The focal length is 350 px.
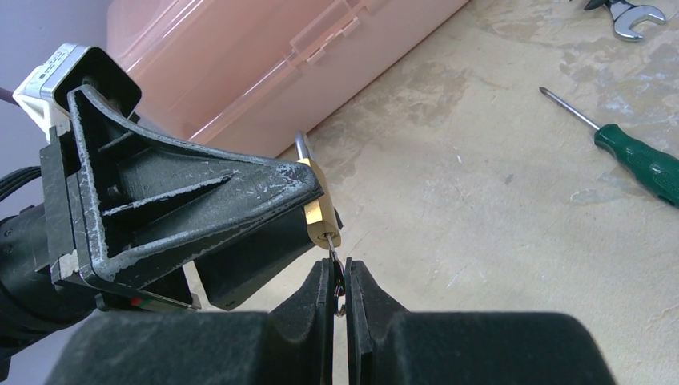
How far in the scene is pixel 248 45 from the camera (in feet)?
1.129

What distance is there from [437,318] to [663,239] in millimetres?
313

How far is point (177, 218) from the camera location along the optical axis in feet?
0.458

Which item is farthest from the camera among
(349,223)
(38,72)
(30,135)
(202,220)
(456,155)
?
(30,135)

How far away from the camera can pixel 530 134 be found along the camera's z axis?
1.076ft

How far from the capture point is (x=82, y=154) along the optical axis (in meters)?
0.139

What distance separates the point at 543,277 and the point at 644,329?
6.8 cm

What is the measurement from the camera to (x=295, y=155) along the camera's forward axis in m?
0.473

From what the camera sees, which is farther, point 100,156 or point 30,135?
point 30,135

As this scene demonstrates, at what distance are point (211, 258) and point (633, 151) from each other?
0.310 meters

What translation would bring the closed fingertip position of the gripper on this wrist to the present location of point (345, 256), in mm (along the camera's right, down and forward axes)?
(1, 38, 231)

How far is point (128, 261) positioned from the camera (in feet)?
0.385

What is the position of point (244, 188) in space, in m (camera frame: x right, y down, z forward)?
(-0.041, -0.003, 0.141)

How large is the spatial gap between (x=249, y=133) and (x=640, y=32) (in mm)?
406

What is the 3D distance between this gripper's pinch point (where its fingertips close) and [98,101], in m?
0.129

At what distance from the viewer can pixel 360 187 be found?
1.320ft

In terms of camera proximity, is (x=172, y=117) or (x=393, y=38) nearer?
(x=172, y=117)

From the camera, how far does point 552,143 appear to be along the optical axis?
31.5 centimetres

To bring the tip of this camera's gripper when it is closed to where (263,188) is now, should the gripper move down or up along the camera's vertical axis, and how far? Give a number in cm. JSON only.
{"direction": "up", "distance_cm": 2.9}

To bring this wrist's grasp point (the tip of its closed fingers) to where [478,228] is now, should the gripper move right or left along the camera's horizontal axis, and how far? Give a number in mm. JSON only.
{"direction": "right", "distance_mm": 124}

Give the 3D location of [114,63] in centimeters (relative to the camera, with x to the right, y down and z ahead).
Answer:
(-13.6, -7.8, 20.2)

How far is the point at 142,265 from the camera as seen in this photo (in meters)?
0.122

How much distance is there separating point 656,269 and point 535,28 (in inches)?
10.24

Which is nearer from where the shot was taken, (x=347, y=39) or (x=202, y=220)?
(x=202, y=220)

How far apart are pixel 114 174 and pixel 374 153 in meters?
0.296

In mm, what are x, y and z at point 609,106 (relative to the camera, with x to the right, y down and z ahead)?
(232, -80, 303)

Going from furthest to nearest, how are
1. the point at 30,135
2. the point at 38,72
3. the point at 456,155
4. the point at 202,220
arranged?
the point at 30,135, the point at 456,155, the point at 38,72, the point at 202,220
